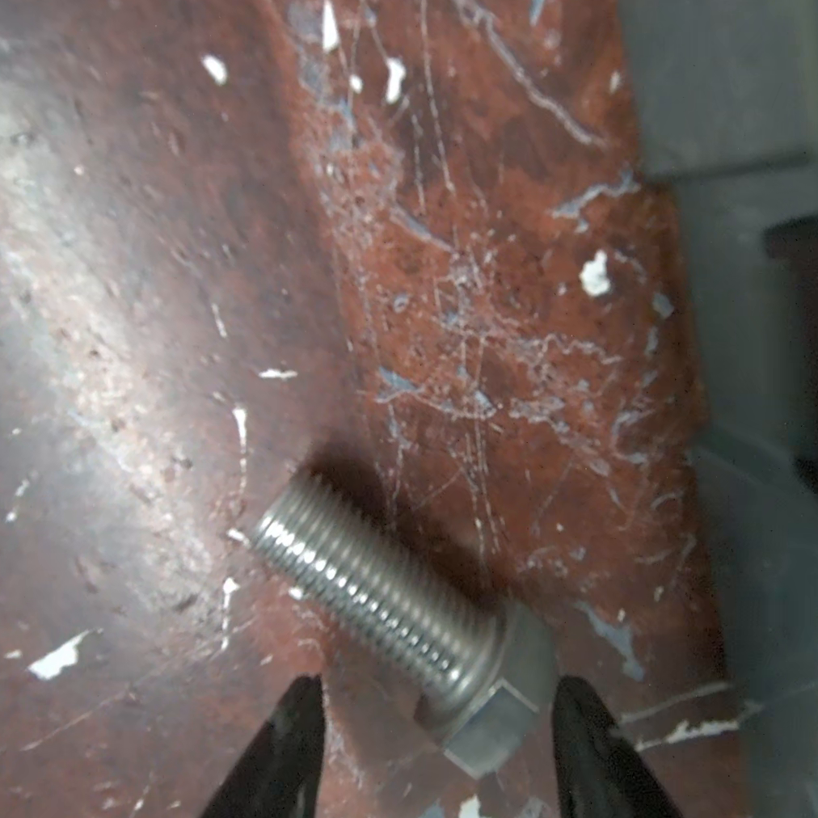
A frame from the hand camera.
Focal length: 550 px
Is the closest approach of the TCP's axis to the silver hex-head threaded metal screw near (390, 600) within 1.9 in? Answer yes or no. Yes
